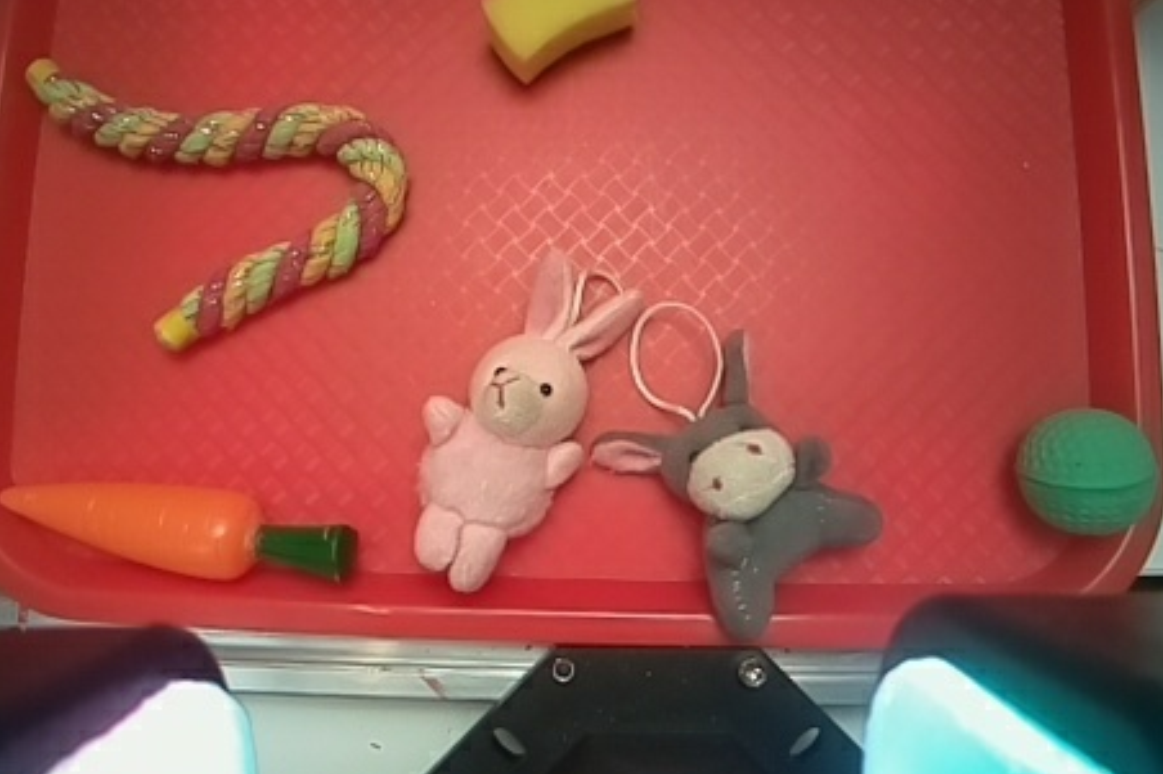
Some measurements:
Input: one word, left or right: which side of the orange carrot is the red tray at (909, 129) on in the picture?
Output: Right.
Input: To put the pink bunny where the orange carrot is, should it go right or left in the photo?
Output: Left.
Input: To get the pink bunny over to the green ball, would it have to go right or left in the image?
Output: Right.
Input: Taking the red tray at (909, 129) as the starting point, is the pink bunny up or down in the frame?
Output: Down.
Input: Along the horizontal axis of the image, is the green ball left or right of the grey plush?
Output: Right.
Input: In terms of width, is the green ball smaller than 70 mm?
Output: Yes.
